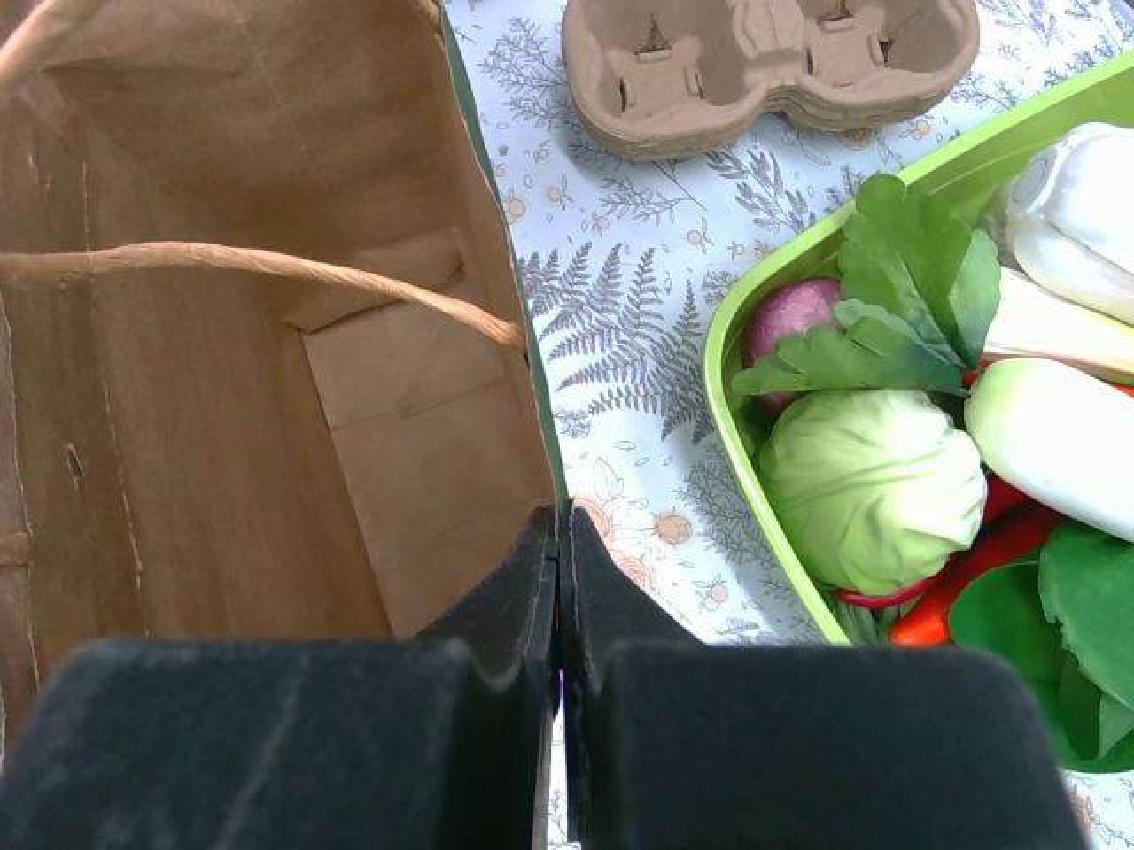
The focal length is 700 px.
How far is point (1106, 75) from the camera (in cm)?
34.4
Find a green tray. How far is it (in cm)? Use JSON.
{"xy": [994, 151], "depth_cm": 35.4}
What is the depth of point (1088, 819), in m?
0.39
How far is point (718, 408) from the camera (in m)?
0.33
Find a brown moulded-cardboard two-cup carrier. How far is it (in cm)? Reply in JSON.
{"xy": [670, 78], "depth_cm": 40.3}
